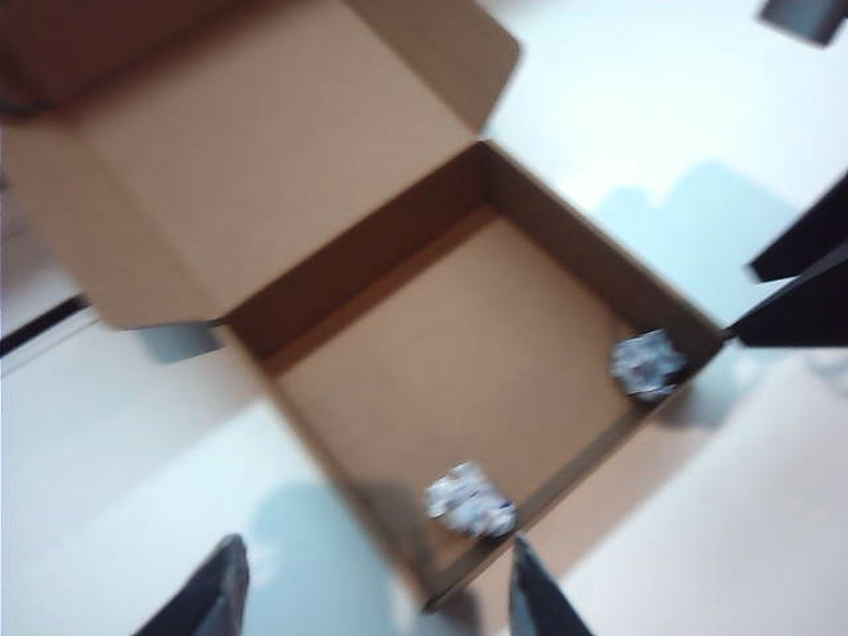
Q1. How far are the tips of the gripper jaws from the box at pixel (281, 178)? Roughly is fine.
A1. Roughly 307 mm.

